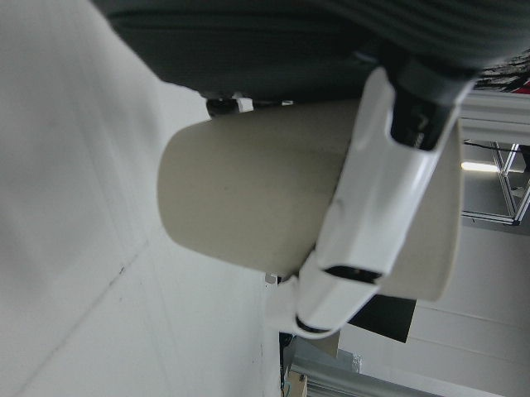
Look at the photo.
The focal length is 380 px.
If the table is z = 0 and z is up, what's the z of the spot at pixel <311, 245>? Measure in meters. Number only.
0.17
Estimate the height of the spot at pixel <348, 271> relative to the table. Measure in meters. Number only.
0.19
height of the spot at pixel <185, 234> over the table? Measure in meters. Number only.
0.13
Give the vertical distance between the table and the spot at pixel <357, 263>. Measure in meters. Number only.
0.19
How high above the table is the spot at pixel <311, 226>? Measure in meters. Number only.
0.17
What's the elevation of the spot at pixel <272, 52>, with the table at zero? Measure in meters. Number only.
0.16
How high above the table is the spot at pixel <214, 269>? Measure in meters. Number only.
0.00
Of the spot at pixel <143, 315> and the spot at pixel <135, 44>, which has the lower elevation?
spot at pixel <143, 315>
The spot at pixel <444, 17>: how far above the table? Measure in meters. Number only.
0.20
